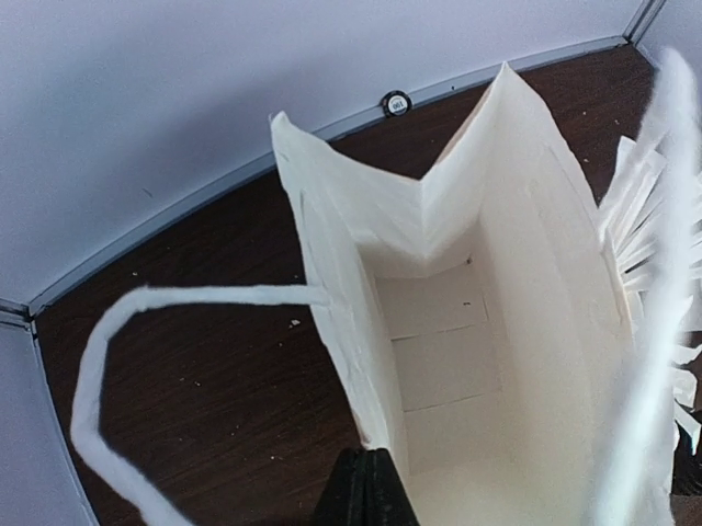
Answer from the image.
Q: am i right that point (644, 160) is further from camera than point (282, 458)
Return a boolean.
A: False
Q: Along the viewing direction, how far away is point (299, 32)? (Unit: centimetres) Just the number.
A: 29.4
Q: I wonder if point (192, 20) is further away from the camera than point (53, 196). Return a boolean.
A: False
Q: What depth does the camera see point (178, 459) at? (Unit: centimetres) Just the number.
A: 33.5
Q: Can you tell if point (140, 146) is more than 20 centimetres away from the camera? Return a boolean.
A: True
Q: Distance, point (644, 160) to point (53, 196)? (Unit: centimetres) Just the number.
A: 50.6
